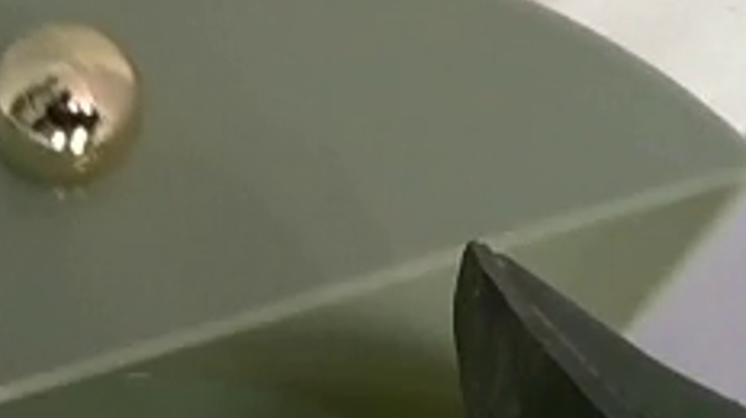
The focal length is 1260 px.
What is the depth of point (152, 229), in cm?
17.4
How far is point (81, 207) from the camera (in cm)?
17.4
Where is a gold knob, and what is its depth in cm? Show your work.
Pixel: (69, 101)
Opposite edges: (65, 24), (65, 184)
Span in the image = 184 - 24 = 160 px
Physical span ≈ 2.3 cm
Distance from the camera = focal length * physical span / span in the image = 1260 * 2.3 / 160 = 18.1 cm
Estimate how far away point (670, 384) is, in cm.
10.0
